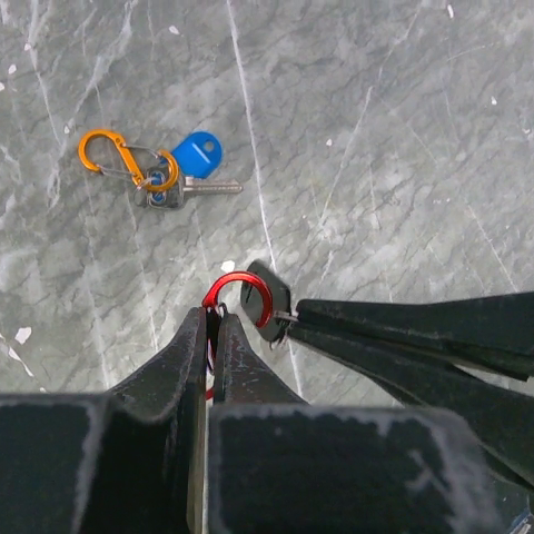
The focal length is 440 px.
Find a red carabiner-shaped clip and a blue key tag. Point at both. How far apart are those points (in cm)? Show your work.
Red carabiner-shaped clip: pixel (210, 303), depth ≈ 14.8 cm
Blue key tag: pixel (198, 155), depth ≈ 23.8 cm
Gap across the image ≈ 7.5 cm
Depth gap = 23.8 - 14.8 = 9.0 cm
Total distance = √(gap across the image² + depth gap²) = √(7.5² + 9.0²) = 11.7 cm
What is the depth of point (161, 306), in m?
0.238
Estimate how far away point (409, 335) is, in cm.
10.1
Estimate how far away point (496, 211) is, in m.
0.306
